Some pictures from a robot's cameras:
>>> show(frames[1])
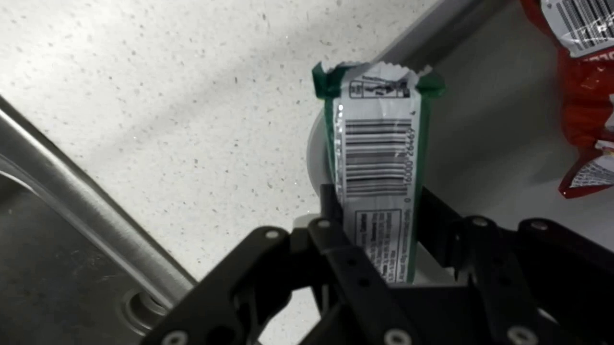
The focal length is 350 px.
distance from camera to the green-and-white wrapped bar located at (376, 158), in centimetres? 14.1 centimetres from the camera.
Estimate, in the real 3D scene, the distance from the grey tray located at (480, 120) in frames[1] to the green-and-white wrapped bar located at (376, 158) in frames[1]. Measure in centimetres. Somewhere around 10.9 centimetres.
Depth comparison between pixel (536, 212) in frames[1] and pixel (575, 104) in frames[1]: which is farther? It would be pixel (536, 212) in frames[1].
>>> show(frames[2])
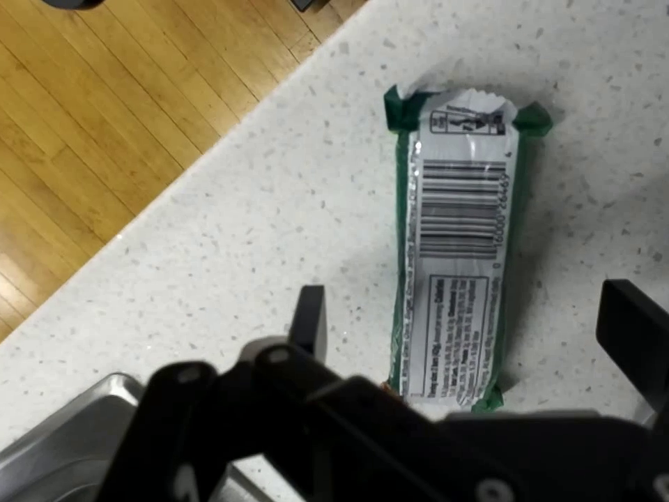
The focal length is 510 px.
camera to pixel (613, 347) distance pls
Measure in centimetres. 14.4 centimetres.
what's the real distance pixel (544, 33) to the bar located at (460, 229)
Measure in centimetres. 6.7 centimetres or so.
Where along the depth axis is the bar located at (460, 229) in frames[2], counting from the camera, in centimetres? Its depth is about 15.8 centimetres.
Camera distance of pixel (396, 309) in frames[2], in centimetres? Looks like 18.8 centimetres.
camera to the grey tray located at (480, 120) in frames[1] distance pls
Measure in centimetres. Somewhere near 21.3 centimetres.
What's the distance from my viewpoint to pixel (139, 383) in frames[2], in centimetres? I'd say 24.1 centimetres.
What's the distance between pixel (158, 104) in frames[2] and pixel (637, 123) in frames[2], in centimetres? Around 108.2 centimetres.
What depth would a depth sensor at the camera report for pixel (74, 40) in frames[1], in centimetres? It's about 20.2 centimetres away.
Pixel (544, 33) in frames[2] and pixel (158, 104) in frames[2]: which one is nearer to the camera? It looks like pixel (544, 33) in frames[2] is nearer.
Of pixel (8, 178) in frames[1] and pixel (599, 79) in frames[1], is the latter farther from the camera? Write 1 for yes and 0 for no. 0
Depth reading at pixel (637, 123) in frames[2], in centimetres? The depth is 16.0 centimetres.
